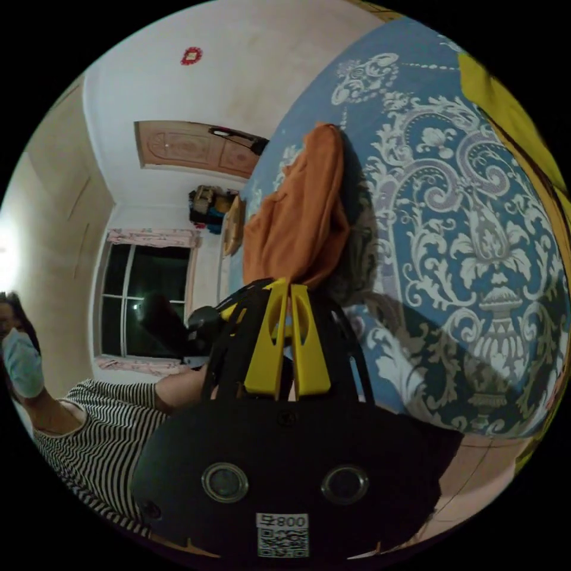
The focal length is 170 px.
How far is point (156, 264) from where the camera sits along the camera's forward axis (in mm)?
3176

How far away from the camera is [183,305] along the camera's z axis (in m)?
3.39

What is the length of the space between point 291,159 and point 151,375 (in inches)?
162.44

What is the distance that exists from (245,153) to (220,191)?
3.591ft

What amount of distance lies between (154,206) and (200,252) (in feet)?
5.62

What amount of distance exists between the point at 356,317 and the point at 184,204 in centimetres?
438.6

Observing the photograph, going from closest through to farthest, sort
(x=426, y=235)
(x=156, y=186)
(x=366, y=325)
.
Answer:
(x=426, y=235) < (x=366, y=325) < (x=156, y=186)

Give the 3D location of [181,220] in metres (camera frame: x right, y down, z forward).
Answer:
(-2.459, -1.626, 3.236)

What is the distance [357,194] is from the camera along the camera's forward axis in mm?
250

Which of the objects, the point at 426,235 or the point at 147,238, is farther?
the point at 147,238

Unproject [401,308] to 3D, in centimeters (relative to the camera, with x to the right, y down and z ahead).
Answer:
(14.5, 2.3, 17.9)

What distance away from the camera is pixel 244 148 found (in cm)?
212.5

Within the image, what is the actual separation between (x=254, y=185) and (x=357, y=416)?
1151 millimetres

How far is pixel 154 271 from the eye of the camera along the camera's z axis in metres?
3.15

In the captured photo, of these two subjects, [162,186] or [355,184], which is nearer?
[355,184]

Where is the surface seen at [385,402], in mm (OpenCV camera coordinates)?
(134, 152, 171)

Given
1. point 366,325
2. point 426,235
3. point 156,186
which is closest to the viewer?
point 426,235

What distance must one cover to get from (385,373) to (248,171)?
3546 millimetres

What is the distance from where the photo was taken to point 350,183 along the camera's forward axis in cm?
26.1

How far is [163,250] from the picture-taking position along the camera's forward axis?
3.25 metres

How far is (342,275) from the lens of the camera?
278mm

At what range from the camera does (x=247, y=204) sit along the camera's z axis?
104.0 cm

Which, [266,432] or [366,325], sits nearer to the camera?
[266,432]
